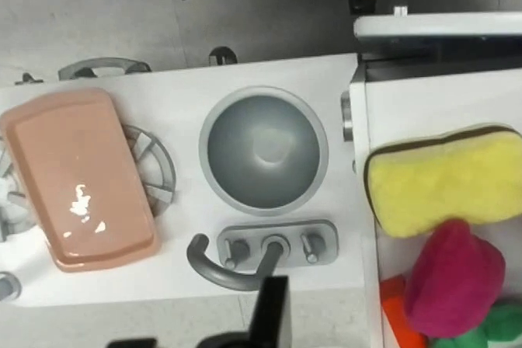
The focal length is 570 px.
Can you tell how far the sink bowl is from the camera in m? Use a full sentence.
The sink bowl appears at a camera distance of 0.759 meters.
What's the span of the pink tray along its longest direction in m? Tell me briefly.
End to end, the pink tray spans about 0.230 meters.
Checking: how far is the magenta plush from my camera right now in m? Use a full sentence.
The z-distance from the camera to the magenta plush is 0.288 meters.
Which is the more distant of the pink tray and the layered block? Use a full sentence.
Of the two, the pink tray and the layered block, the farther is the pink tray.
Could you work out the distance between the magenta plush seen at (455, 279) and the pink tray seen at (74, 141) in m? Use a full sentence.
The distance of the magenta plush from the pink tray is about 0.598 meters.
